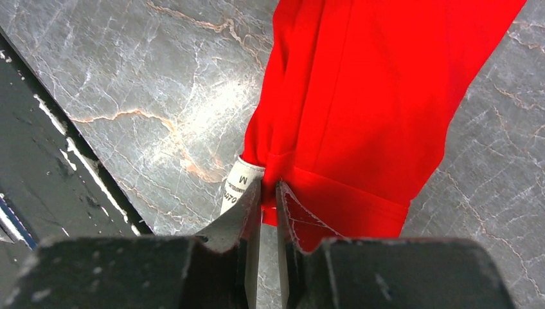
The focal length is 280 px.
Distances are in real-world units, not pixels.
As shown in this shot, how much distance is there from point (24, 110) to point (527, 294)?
308 millimetres

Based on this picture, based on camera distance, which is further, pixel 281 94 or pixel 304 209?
pixel 281 94

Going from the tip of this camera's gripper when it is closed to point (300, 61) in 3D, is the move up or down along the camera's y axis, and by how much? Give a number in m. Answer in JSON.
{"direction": "up", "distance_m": 0.063}

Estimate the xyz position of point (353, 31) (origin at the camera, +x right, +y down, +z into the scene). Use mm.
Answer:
(40, -60, 133)

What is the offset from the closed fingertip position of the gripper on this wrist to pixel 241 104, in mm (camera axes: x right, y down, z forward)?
(-15, -46, 9)

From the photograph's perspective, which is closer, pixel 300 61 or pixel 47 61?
pixel 300 61

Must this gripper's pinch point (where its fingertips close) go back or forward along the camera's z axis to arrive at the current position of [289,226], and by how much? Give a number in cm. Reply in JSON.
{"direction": "back", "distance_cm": 6.4}

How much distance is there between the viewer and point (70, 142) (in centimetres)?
16.8

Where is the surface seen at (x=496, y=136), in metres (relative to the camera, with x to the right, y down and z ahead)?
(0.121, -0.010, 0.148)

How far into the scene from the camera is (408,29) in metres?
0.131

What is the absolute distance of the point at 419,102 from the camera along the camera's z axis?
0.135 m

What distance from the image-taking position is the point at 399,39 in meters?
0.132

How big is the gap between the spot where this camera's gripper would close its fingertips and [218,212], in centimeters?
3.7

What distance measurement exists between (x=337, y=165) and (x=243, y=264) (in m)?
0.085

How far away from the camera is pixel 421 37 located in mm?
131

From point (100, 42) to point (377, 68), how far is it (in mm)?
157

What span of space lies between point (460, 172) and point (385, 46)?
0.080 m

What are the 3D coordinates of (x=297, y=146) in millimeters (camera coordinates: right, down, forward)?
(13, -5, 141)

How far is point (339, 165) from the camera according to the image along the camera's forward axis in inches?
5.55

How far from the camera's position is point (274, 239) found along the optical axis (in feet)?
0.530

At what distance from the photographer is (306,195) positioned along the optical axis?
14.4cm

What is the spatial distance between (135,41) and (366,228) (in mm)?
167

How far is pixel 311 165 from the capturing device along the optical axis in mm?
142

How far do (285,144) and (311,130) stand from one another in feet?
0.049

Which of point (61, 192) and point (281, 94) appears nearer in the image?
point (281, 94)

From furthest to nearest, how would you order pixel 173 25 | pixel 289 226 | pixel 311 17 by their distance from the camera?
pixel 173 25, pixel 311 17, pixel 289 226

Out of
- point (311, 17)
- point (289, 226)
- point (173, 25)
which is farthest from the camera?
point (173, 25)
